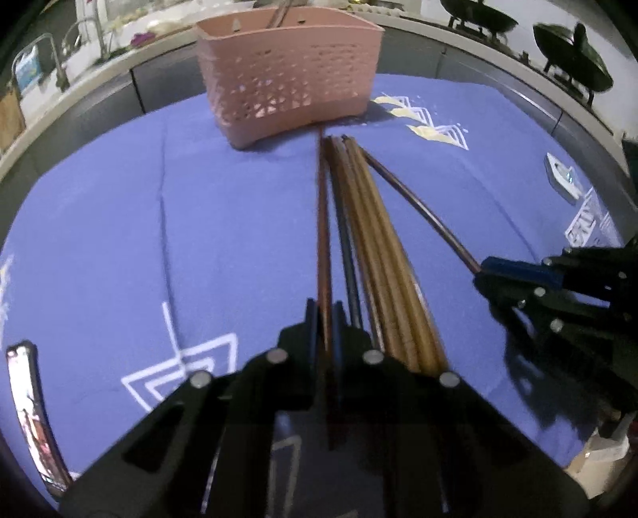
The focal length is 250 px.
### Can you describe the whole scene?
A table covered with a blue-purple cloth holds a pink perforated basket, a group of brown and dark sticks, and a phone-like device. Black robotic gripper parts reach in from the bottom and the right. Behind the table is a counter with a tap on the left and dark pans on the right.

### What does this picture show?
A black robotic gripper is at a bundle of thin sticks resembling chopsticks on a table with a blue-purple cloth, near a pink basket.

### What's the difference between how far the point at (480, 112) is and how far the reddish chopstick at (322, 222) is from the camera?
14.8 cm

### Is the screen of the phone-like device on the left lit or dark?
Its screen is lit.

